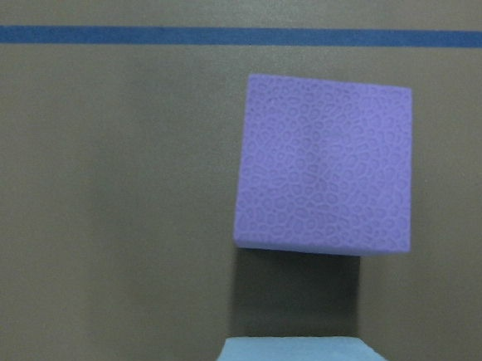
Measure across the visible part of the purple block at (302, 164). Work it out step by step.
True size ≈ 6.1 cm
Opposite edges: (240, 160), (411, 173)
Size in the image = √((411 − 240)² + (173 − 160)²) = 171 px
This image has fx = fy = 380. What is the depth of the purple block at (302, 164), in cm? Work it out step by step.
Depth = focal length × true size / size in the image = 380 × 6.1 / 171 = 13.6 cm
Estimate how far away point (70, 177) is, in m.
0.191
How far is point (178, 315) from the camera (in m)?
0.183
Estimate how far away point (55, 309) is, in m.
0.181
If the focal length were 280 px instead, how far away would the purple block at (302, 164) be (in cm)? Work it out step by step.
Depth = focal length × true size / size in the image = 280 × 6.1 / 171 = 10.0 cm
